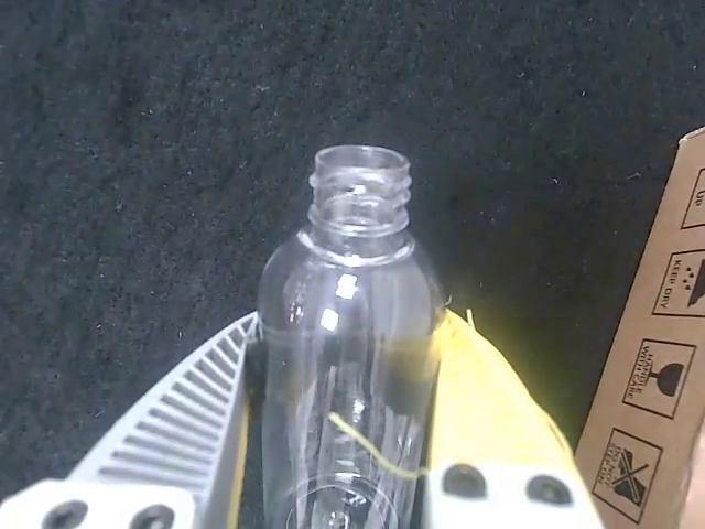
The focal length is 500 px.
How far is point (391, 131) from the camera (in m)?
0.18
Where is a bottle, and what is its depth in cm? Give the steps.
Pixel: (350, 302)
Opposite edges: (261, 337), (430, 337)
Size in the image = 430 - 261 = 169 px
Real size ≈ 3.6 cm
Distance from the camera = focal length * real size / size in the image = 500 * 3.6 / 169 = 10.7 cm
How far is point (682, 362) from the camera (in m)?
0.14
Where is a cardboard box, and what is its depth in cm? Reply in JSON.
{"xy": [664, 338], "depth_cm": 15.2}
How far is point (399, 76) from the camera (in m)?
0.18
